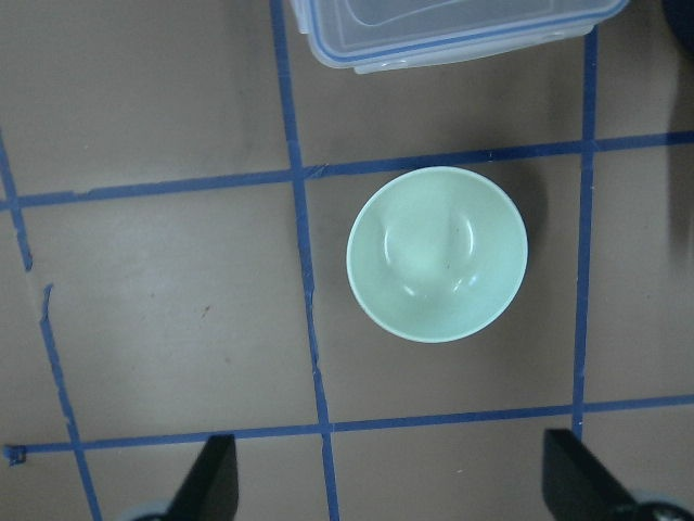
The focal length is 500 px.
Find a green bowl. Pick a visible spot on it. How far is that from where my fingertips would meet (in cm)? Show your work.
Where the fingertips would meet: at (386, 442), depth ≈ 16.0 cm
Green bowl: at (437, 244), depth ≈ 42.8 cm
Forward = object depth - fingertip depth = 42.8 - 16.0 = 26.8 cm
Right of the fingertips ≈ 6.3 cm
Down from the fingertips ≈ -7.1 cm
Straight-line distance = √(forward² + right² + down²) = √(26.8² + 6.3² + (-7.1)²) = 28.4 cm
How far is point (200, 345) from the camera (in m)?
0.462
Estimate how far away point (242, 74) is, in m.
0.398
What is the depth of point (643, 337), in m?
0.451
